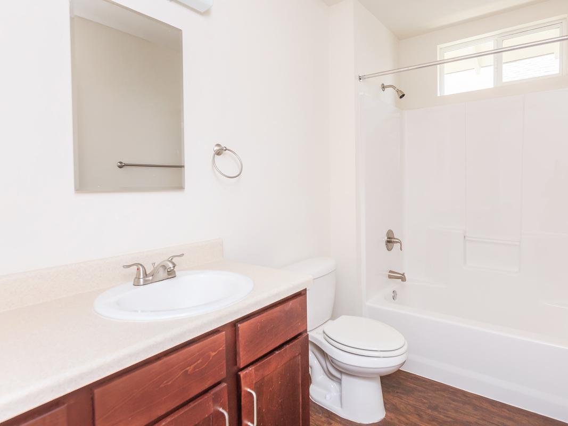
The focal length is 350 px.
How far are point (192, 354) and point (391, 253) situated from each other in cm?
219

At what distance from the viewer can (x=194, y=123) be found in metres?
1.49

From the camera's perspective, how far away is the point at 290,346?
1190 millimetres

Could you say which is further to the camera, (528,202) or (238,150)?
(528,202)

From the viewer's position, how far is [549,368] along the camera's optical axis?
1.71m

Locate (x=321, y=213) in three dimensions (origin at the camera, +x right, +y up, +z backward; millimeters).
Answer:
(258, -2, -2371)

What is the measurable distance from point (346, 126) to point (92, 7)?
1.57 m

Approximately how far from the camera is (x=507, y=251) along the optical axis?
8.36ft

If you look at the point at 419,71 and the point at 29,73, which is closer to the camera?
the point at 29,73

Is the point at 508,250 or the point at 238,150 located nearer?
the point at 238,150

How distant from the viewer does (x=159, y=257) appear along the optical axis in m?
1.33

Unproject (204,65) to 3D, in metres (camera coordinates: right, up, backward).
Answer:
(-0.35, 0.64, -1.53)

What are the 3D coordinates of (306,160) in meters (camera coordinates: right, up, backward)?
(0.14, 0.33, -2.21)

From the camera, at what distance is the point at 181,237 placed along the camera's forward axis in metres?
1.46

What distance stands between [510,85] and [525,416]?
2.23m

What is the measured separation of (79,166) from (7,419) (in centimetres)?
78

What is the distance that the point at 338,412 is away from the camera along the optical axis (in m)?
1.85

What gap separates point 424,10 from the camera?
252 centimetres

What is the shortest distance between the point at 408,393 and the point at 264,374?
1.32 metres

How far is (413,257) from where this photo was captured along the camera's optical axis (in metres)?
2.95

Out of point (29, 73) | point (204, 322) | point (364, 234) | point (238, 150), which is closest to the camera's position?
point (204, 322)

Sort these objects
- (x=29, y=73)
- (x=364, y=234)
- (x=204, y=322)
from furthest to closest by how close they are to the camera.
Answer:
(x=364, y=234), (x=29, y=73), (x=204, y=322)

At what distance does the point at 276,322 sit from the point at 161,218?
623 mm
